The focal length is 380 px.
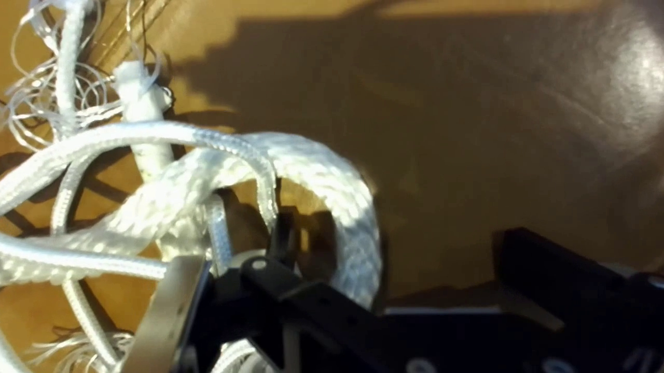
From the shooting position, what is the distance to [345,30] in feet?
0.47

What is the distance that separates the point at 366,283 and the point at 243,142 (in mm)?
71

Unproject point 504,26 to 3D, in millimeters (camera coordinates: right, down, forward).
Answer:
(64, -60, 141)

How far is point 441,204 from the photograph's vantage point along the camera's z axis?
153 millimetres

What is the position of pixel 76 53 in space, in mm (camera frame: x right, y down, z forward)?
(-97, -51, 145)

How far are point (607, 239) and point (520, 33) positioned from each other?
3.43 inches

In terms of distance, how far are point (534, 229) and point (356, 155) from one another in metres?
0.08

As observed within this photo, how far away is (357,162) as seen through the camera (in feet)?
0.50

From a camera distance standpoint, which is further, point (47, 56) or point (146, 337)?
point (47, 56)

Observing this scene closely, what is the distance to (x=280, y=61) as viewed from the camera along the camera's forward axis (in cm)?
14.6

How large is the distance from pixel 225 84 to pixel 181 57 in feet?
0.07

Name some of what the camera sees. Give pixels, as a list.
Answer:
- thick rope (354, 204)
- fat white rope (332, 176)

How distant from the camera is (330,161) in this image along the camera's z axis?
5.63 inches

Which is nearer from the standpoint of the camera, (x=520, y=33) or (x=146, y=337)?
(x=146, y=337)

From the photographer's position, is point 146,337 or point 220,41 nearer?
point 146,337

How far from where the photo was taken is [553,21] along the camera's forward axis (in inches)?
5.52

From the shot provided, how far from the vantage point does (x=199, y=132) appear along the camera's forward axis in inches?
5.33

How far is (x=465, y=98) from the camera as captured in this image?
14.6cm
